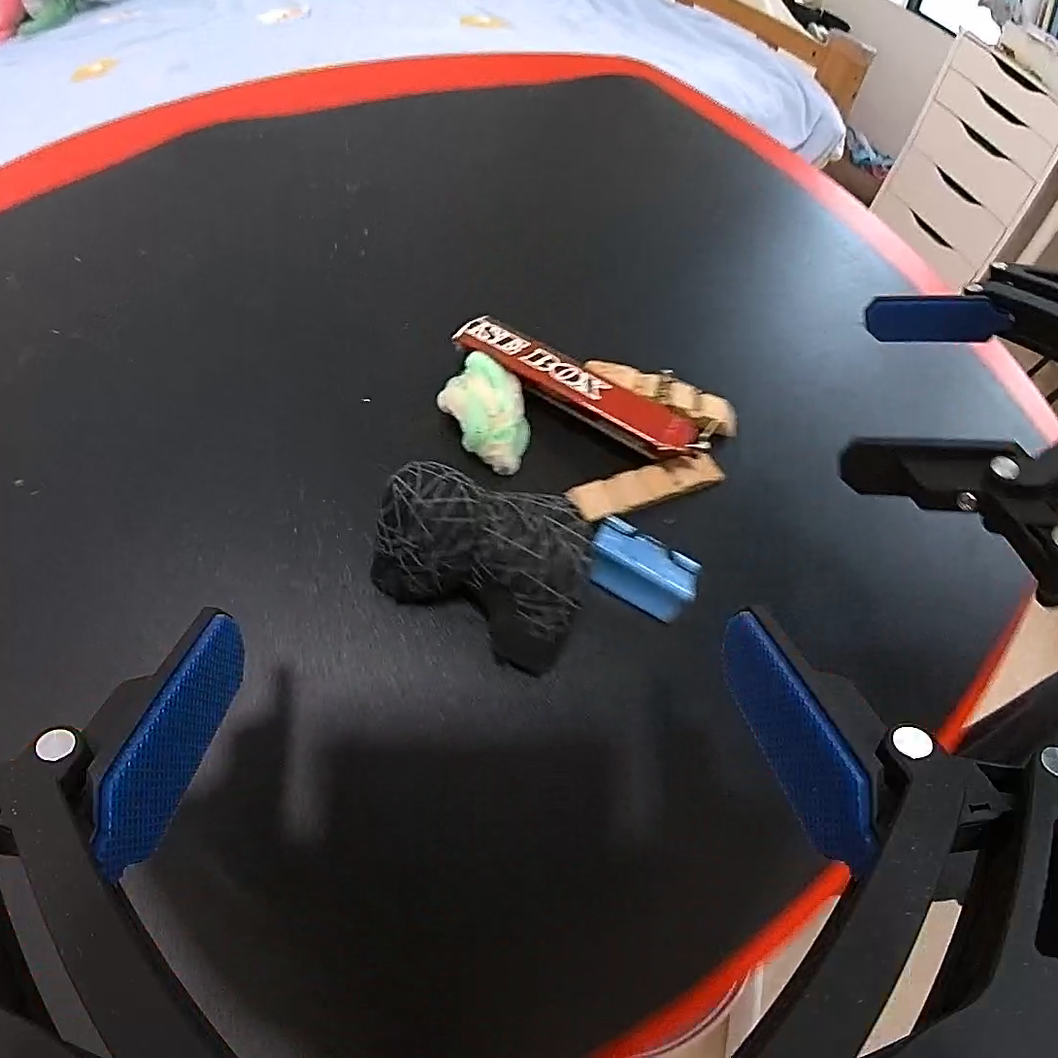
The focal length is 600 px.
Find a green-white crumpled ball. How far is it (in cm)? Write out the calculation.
Position in the image: (489, 411)
Opposite edges: (447, 381), (529, 442)
Size in the image = sqrt((529 - 447)**2 + (442 - 381)**2) = 102 px
Real size ~ 3.2 cm
Depth = focal length * real size / size in the image = 600 * 3.2 / 102 = 18.8 cm
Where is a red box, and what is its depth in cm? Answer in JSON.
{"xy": [575, 389], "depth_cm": 19.0}
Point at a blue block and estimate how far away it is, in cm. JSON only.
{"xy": [643, 569], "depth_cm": 16.2}
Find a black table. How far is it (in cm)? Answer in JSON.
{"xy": [89, 380], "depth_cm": 18.8}
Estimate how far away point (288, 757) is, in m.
0.13
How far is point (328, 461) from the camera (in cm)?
18.3
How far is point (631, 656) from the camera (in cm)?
16.0
